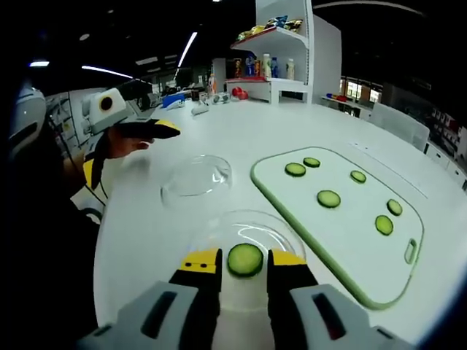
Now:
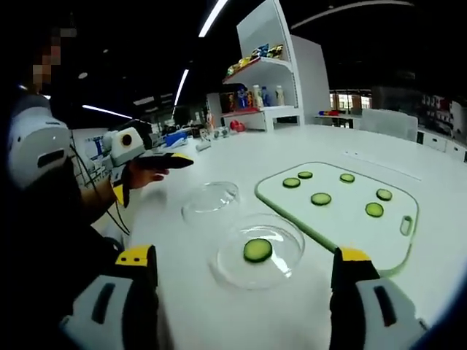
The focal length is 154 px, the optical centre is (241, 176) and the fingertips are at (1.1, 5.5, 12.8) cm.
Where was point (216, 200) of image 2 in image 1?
[204, 180]
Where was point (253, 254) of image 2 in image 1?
[239, 264]
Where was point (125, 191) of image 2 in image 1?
[95, 167]
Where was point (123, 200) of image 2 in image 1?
[91, 179]
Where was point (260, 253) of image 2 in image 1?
[248, 265]
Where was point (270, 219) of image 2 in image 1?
[265, 215]
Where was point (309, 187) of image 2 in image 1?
[315, 180]
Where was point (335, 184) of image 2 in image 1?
[345, 181]
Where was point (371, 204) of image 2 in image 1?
[381, 217]
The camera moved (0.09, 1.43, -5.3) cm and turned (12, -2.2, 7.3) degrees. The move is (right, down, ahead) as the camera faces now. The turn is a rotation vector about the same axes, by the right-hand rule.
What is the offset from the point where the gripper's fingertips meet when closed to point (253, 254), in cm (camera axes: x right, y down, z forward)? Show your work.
In image 1: (239, 264)
Lens distortion: large, but it has little effect on this depth
With the camera's turn undone = (239, 264) rotated by (-12, 2.2, -7.3) degrees = (260, 313)
Parallax in y = 313 − 254 = 59 px
Pixels from centre = 313 − 176 = 137 px
Depth = (focal length × move down − pixels from centre × move ahead) / parallax = (154 × 1.43 − 137 × (-5.3)) / 59 = (220.22 − (-726.1)) / 59 = 946.32 / 59 = 16.0 cm
Right of the camera ≈ 1.4 cm
Down from the camera ≈ 8.9 cm
From the fingertips = (right, down, depth) − fingertips = (1.4, 8.9, 16.0) − (1.1, 5.5, 12.8) = (0.3, 3.4, 3.2) cm
Is that point where the fingertips would close? no
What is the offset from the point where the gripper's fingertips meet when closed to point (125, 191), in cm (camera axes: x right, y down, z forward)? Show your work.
In image 1: (95, 167)
Lens distortion: too large to triangulate
Depth by eye ≈ 19.4 cm
Right of the camera ≈ -18.6 cm
Down from the camera ≈ 2.5 cm
From the fingertips = (right, down, depth) − fingertips = (-18.6, 2.5, 19.4) − (1.1, 5.5, 12.8) = (-19.7, -3.0, 6.6) cm
Is that point where the fingertips would close? no
